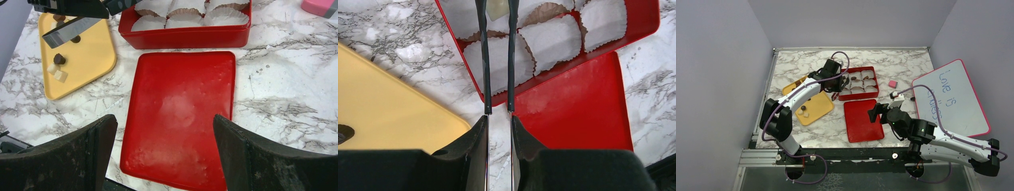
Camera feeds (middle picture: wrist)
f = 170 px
Laterally, the red box at x=641, y=24 lies away from the gripper tips by 194 millimeters to the right.
Measured at the fingertips, my distance to the pale chocolate cube at x=496, y=8 is 147 millimeters.
In the photo, the white paper cups at x=553, y=39 is found to the right of the gripper.
For the fingertips to be even with the white paper cups at x=553, y=39, the arm must advance 145 millimeters.
In the pointing direction, the distance still to close between the jaws and the red box at x=641, y=24 is 150 millimeters.
